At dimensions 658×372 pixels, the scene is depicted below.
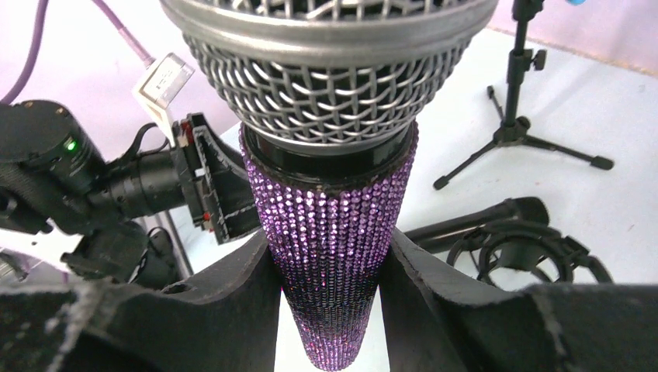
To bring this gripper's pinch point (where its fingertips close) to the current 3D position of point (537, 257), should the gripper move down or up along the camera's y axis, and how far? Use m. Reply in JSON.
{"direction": "down", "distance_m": 0.031}

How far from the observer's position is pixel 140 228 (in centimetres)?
45.9

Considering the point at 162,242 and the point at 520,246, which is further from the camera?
the point at 162,242

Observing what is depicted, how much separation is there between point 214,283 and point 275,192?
27 mm

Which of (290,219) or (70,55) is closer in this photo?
(290,219)

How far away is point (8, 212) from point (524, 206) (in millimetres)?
491

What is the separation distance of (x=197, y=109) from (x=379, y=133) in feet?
2.46

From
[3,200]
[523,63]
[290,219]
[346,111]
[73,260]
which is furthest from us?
[73,260]

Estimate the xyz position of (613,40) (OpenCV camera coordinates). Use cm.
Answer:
(43.6, -22.8, 51.2)

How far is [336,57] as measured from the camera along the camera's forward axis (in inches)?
1.87

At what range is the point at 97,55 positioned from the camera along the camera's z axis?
57.6 centimetres

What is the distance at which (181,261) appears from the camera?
1.790ft

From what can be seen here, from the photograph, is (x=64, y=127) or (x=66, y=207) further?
(x=66, y=207)

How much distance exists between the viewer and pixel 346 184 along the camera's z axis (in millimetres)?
71

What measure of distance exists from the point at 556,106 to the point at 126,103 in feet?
2.47

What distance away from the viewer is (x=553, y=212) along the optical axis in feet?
1.34

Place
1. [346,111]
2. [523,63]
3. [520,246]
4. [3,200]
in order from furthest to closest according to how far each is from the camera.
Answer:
[523,63]
[3,200]
[520,246]
[346,111]

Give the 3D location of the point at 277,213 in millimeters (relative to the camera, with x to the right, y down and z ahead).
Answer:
(-13, 6, 81)

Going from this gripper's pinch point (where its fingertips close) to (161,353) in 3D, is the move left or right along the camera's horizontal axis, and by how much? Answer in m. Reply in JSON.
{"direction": "left", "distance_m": 0.024}

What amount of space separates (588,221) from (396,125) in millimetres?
440

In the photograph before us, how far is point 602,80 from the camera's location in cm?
49.9

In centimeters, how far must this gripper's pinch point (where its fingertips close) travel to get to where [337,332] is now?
4.4

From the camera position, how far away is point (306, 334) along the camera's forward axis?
147mm

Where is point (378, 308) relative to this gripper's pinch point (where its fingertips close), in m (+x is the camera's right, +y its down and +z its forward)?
(0.057, 0.132, 0.259)

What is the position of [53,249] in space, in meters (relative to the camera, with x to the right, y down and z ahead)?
(-0.336, 0.074, 0.398)

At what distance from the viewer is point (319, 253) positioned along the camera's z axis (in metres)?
0.09
